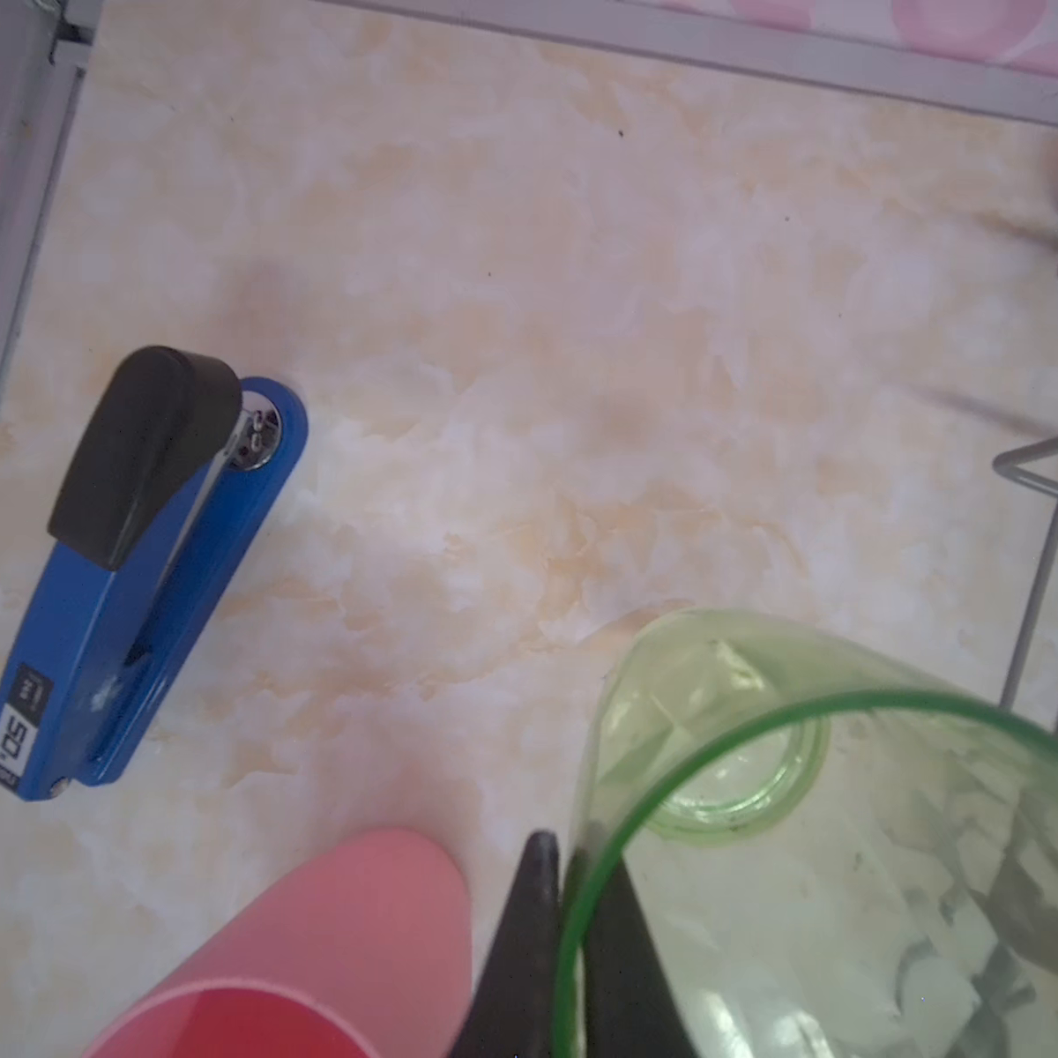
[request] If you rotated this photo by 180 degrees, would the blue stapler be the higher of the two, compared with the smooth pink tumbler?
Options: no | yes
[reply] no
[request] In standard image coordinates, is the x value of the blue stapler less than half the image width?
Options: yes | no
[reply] yes
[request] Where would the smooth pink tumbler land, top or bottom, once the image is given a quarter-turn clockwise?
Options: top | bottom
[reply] top
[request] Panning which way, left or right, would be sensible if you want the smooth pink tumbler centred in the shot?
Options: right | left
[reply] left
